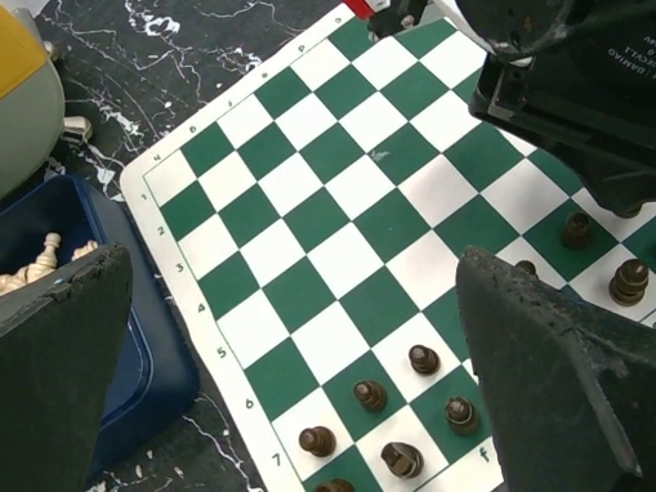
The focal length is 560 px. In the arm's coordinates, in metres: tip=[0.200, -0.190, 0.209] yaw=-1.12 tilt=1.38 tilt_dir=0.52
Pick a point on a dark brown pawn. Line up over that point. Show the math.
Dark brown pawn: at (317, 437)
Where the gripper would land: (408, 375)
Offset right in the image ≈ -0.049 m
Offset up in the image ≈ -0.032 m
Image right, in the arm's axes = (cos(yaw), sin(yaw)) = (cos(-1.12), sin(-1.12)) = (0.436, -0.900)
Image up, in the arm's axes = (-sin(yaw), cos(yaw)) = (0.900, 0.436)
Move = offset right × image right + offset up × image up = -0.049 × (0.436, -0.900) + (-0.032) × (0.900, 0.436) = (-0.050, 0.030) m
Target = tip + move = (0.200, -0.190) + (-0.050, 0.030) = (0.150, -0.160) m
Length of the move = √((-0.050)² + 0.030²) = 0.058 m
Lined up before the move (within 0.02 m)? 0.058 ≥ 0.02, so no
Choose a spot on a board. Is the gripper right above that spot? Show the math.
Board: at (313, 196)
Where the gripper would land: (408, 375)
Offset right in the image ≈ -0.055 m
Offset up in the image ≈ 0.122 m
Image right, in the arm's axes = (cos(yaw), sin(yaw)) = (cos(-1.12), sin(-1.12)) = (0.436, -0.900)
Image up, in the arm's axes = (-sin(yaw), cos(yaw)) = (0.900, 0.436)
Move = offset right × image right + offset up × image up = -0.055 × (0.436, -0.900) + 0.122 × (0.900, 0.436) = (0.086, 0.103) m
Target = tip + move = (0.200, -0.190) + (0.086, 0.103) = (0.286, -0.087) m
Length of the move = √(0.086² + 0.103²) = 0.134 m
Lined up (within 0.02 m)? 0.134 ≥ 0.02, so no
